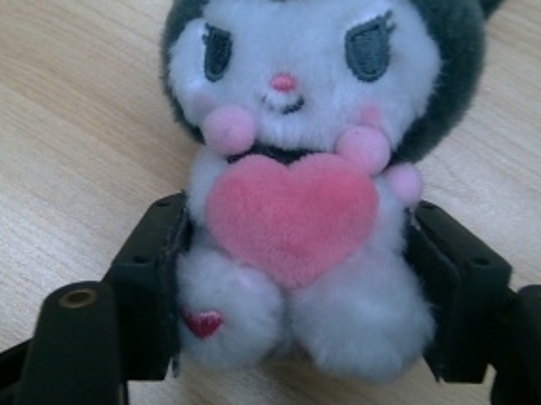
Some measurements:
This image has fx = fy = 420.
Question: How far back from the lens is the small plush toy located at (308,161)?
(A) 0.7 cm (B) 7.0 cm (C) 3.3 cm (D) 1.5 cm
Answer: B

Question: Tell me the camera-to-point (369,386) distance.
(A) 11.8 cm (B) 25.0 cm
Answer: A

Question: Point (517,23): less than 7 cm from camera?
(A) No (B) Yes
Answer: A

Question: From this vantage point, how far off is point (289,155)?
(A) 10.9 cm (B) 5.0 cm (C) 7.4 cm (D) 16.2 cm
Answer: C

